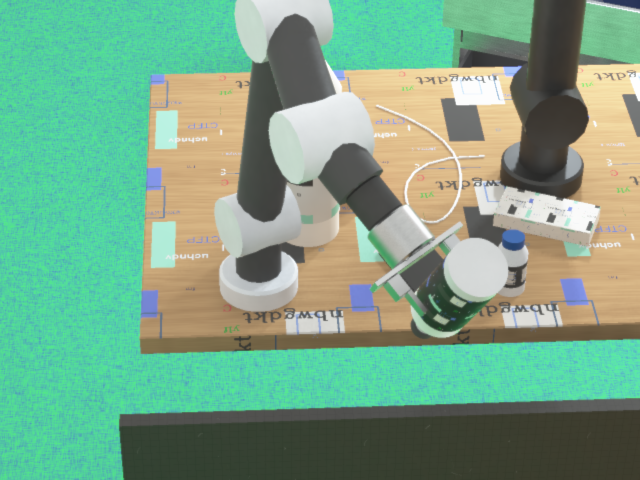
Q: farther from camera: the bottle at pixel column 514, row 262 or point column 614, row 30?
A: point column 614, row 30
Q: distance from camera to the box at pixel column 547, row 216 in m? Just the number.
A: 2.40
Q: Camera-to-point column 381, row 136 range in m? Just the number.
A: 2.60
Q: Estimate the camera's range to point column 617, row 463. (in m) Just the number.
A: 2.02
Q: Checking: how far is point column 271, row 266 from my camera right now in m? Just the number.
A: 2.25
